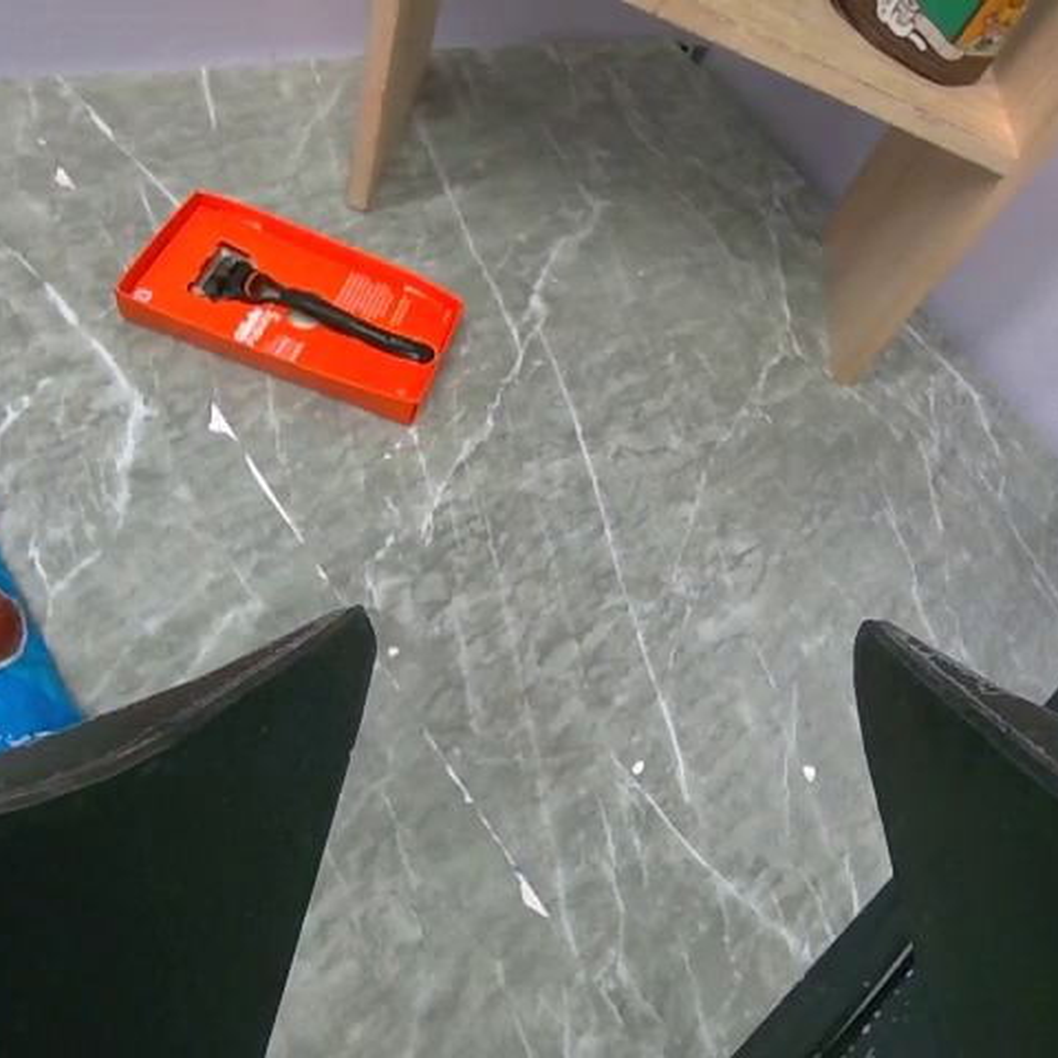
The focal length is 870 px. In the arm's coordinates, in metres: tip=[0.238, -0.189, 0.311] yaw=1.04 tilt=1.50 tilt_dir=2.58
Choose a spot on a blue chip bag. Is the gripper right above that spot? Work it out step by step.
Blue chip bag: at (1, 688)
Spot straight below the gripper: (381, 937)
Error right in the image ~ -0.169 m
Error up in the image ~ 0.074 m
Image right, in the arm's axes = (cos(yaw), sin(yaw)) = (cos(1.04), sin(1.04)) = (0.506, 0.862)
Image up, in the arm's axes = (-sin(yaw), cos(yaw)) = (-0.862, 0.506)
Move = error right * image right + error up * image up = -0.169 * (0.506, 0.862) + 0.074 * (-0.862, 0.506) = (-0.149, -0.108) m
Goal = tip + move = (0.238, -0.189) + (-0.149, -0.108) = (0.089, -0.297) m
Length of the move = sqrt((-0.149)**2 + (-0.108)**2) = 0.184 m
Lined up (within 0.02 m)? 0.184 >= 0.02, so no
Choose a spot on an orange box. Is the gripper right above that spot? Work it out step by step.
Orange box: at (300, 351)
Spot straight below the gripper: (381, 937)
Error right in the image ~ -0.104 m
Error up in the image ~ 0.301 m
Image right, in the arm's axes = (cos(yaw), sin(yaw)) = (cos(1.04), sin(1.04)) = (0.506, 0.862)
Image up, in the arm's axes = (-sin(yaw), cos(yaw)) = (-0.862, 0.506)
Move = error right * image right + error up * image up = -0.104 * (0.506, 0.862) + 0.301 * (-0.862, 0.506) = (-0.312, 0.063) m
Goal = tip + move = (0.238, -0.189) + (-0.312, 0.063) = (-0.074, -0.126) m
Length of the move = sqrt((-0.312)**2 + 0.063**2) = 0.318 m
Lined up (within 0.02 m)? 0.318 >= 0.02, so no
